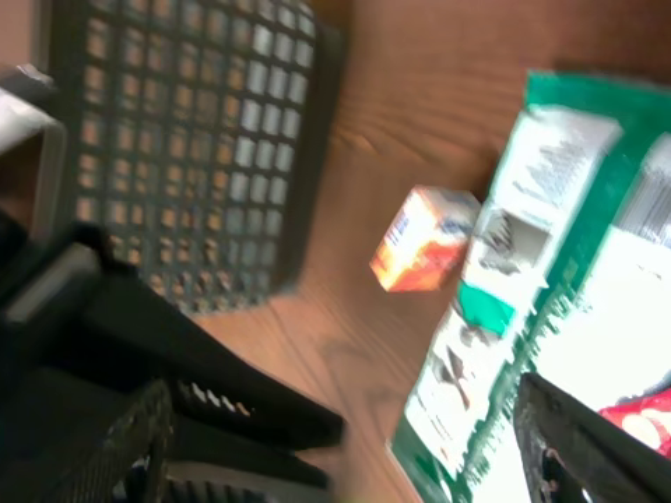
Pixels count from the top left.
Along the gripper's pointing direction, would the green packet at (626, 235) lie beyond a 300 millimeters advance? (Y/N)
N
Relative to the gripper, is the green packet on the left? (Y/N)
N
